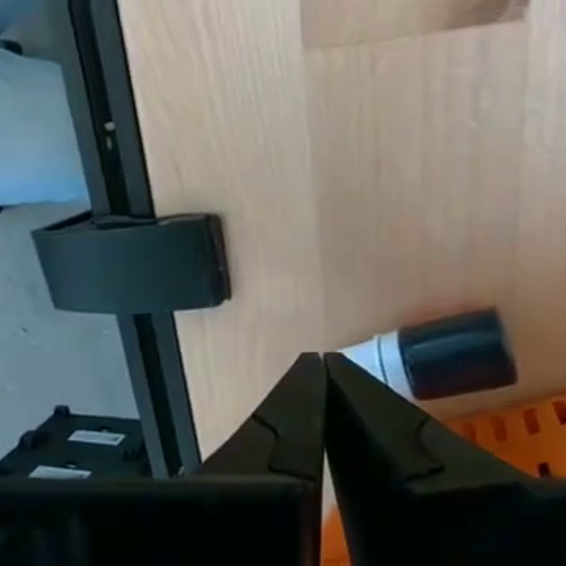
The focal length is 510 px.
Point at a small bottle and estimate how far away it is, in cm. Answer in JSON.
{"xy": [444, 359], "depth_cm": 11.5}
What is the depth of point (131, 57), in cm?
12.4
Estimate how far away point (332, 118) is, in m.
0.117
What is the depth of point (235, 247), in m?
0.136
